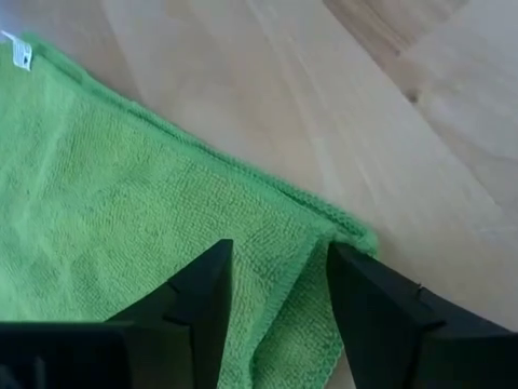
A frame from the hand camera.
1. If the image is split into two equal columns numbered 0 and 1 from the left, which holds the green towel @ [86, 198], column 1 or column 0?
Options: column 1 | column 0
column 0
2. Which side of the small white label @ [22, 48] would you tap to send it away from the middle of the picture, right or left?
Options: left | right
right
